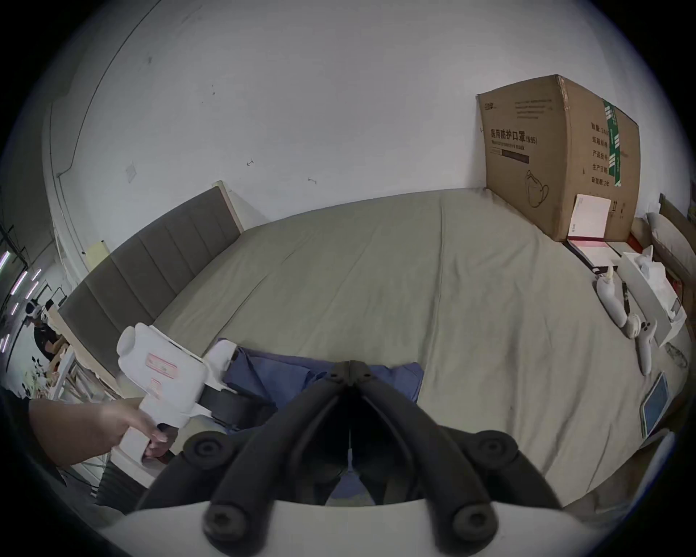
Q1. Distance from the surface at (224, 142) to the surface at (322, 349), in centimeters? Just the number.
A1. 128.4

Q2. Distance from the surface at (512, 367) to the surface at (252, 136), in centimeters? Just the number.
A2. 135.8

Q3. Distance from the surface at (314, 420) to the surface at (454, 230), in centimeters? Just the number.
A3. 62.8

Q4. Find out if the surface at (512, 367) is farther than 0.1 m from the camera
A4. yep

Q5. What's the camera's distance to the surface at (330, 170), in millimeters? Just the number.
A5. 968

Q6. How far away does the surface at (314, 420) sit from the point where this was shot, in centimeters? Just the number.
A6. 6.3

